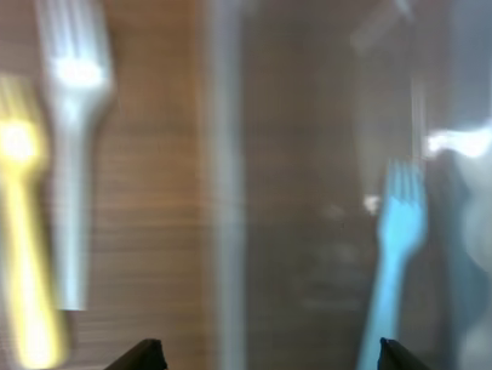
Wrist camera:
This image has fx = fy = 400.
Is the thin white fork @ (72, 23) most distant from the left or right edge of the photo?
right
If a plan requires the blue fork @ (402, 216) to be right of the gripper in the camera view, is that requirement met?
yes
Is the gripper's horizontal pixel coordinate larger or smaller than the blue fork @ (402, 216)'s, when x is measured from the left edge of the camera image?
smaller
